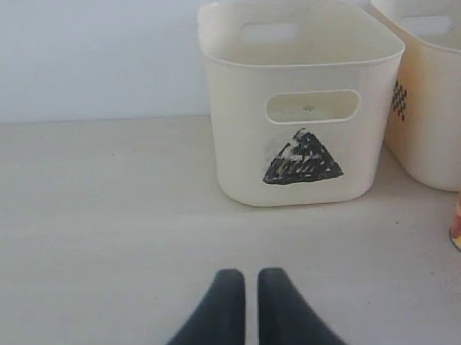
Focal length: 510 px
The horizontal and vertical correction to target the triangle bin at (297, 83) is 3.5cm right and 0.4cm up.
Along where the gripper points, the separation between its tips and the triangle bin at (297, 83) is 31.0cm.
